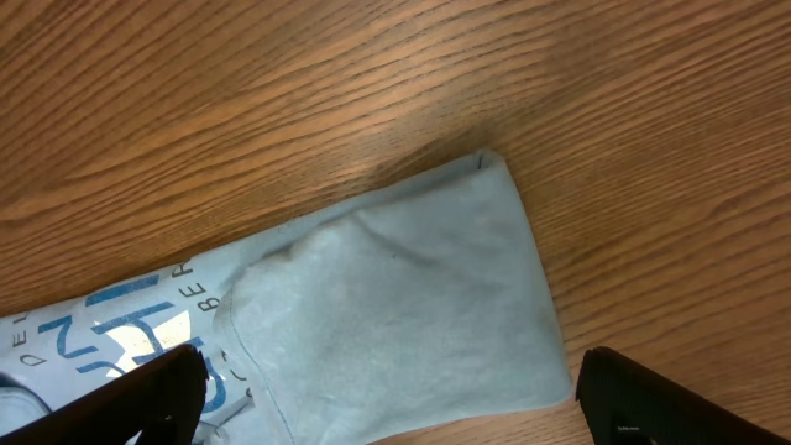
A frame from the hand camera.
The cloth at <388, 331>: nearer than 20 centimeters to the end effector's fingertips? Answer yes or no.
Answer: yes
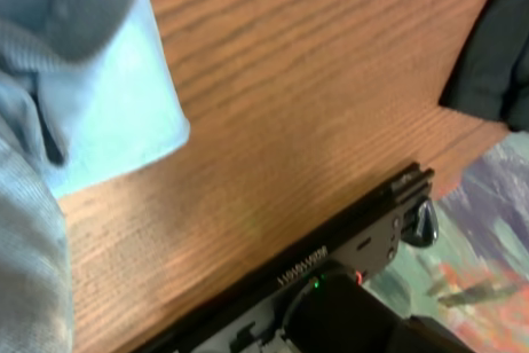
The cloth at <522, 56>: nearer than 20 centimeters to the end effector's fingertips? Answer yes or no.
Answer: no
